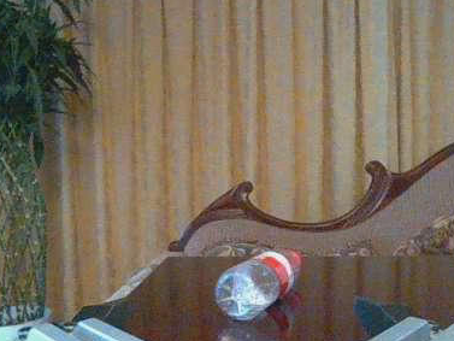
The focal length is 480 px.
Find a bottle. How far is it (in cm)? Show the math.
Pixel: (251, 286)
Endpoints: (245, 262), (274, 300)
Size in pixels = √((274 - 245)² + (300 - 262)²) = 48 px
Real size ≈ 6.1 cm
Distance = focal length · real size / size in pixels = 480 · 6.1 / 48 = 61.0 cm
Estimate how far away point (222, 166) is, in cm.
261.5
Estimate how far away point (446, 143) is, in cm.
249.9
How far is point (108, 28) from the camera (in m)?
2.63
